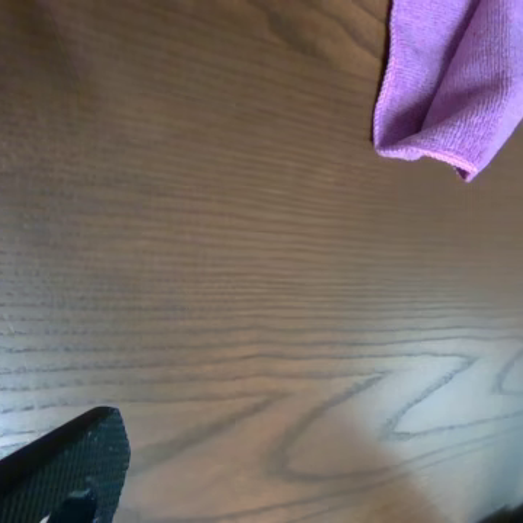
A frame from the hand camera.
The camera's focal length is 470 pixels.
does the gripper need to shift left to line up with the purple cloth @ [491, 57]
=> no
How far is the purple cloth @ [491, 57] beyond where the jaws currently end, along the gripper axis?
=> 9.1 inches
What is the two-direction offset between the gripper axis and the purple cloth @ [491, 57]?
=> right: 3.7 inches and up: 2.3 inches
